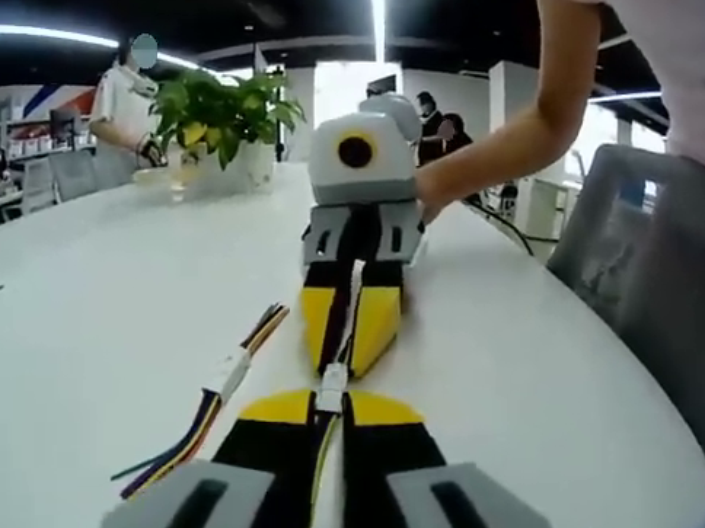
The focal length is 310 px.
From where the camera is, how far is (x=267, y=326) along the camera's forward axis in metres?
0.187

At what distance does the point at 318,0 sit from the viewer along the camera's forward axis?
289.2 centimetres

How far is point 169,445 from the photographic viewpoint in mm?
97

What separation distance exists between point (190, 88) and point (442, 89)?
564.7 centimetres

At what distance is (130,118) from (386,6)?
12.088 feet

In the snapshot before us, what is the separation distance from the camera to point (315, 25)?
3.676m

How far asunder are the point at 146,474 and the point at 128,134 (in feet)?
4.690

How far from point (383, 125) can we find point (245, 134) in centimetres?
55.1

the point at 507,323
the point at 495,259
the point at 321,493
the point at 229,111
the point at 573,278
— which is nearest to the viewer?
the point at 321,493

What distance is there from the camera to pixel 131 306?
197 mm

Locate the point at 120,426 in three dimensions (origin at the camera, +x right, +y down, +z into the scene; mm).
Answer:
(-106, 78, 97)

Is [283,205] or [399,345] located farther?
[283,205]

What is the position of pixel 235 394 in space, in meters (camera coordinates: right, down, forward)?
(-0.057, 0.066, 0.135)

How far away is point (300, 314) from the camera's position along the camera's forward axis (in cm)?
21.1

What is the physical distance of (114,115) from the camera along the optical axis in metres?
0.942

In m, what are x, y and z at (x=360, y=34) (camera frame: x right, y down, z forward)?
(0.188, -3.744, 4.002)

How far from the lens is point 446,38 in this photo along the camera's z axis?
3.708 meters

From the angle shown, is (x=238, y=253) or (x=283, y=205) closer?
(x=238, y=253)

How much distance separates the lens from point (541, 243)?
10.383ft

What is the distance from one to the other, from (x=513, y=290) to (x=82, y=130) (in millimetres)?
5957

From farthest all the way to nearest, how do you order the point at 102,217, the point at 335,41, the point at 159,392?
the point at 335,41 > the point at 102,217 > the point at 159,392

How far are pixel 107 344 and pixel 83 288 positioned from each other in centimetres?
11.3

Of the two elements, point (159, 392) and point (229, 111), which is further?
point (229, 111)
